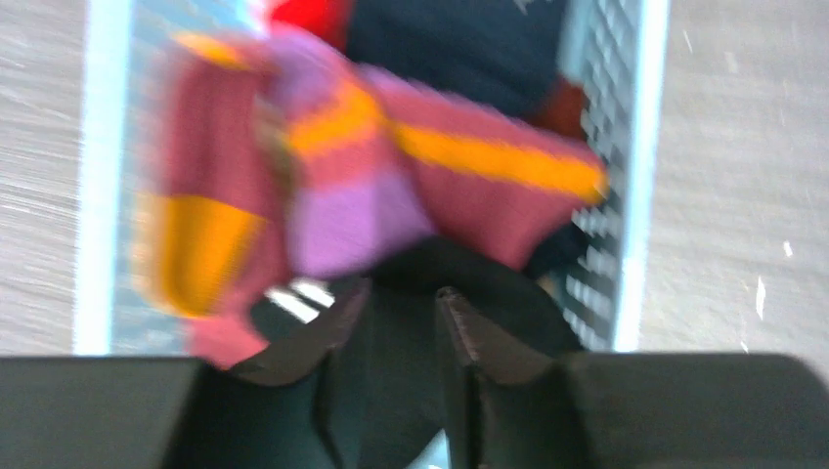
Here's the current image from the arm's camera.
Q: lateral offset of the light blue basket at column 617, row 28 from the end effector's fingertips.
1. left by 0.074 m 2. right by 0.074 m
2. right by 0.074 m
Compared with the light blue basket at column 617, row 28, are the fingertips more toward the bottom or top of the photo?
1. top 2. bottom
2. bottom
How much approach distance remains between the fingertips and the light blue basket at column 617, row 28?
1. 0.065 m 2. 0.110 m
1. 0.065 m
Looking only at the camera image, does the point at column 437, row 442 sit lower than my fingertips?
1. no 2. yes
2. yes
